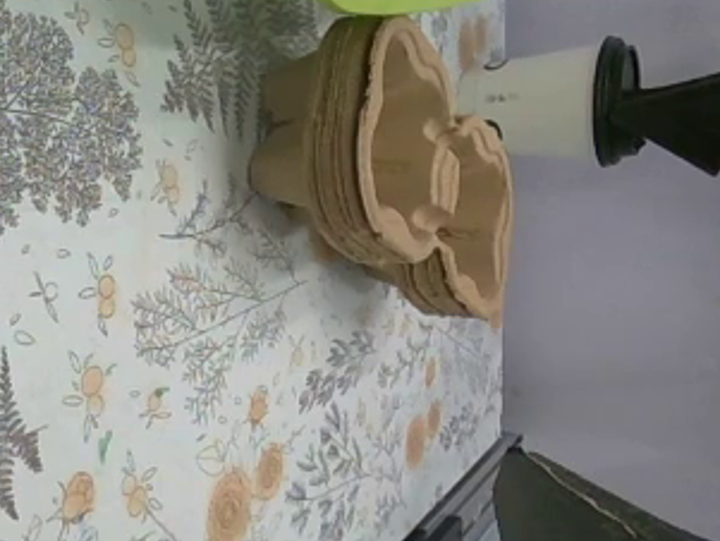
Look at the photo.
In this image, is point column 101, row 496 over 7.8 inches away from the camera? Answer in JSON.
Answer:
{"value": true}
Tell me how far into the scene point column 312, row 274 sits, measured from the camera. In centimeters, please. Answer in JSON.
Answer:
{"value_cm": 51.9}
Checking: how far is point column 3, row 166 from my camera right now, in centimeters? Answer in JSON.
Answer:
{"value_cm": 30.2}
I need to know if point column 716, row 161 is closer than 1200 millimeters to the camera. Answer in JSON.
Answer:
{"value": true}
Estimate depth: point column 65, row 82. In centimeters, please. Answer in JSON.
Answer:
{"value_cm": 33.0}
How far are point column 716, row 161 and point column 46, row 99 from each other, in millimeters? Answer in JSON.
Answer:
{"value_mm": 476}
